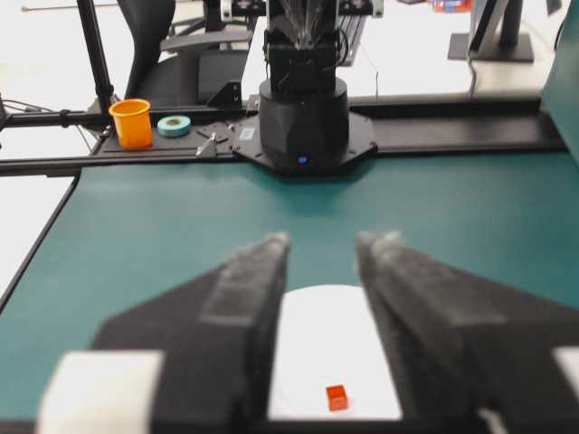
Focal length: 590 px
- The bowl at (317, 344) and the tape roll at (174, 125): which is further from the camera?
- The tape roll lies farther out.
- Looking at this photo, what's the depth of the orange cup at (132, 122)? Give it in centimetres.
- It's about 81.2 cm away.
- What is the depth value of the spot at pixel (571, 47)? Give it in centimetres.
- It's roughly 76.6 cm from the lens.
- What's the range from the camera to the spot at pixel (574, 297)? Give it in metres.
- That's 0.562 m.
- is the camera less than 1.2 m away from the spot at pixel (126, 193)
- yep
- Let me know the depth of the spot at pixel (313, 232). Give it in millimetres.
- Roughly 659 mm.
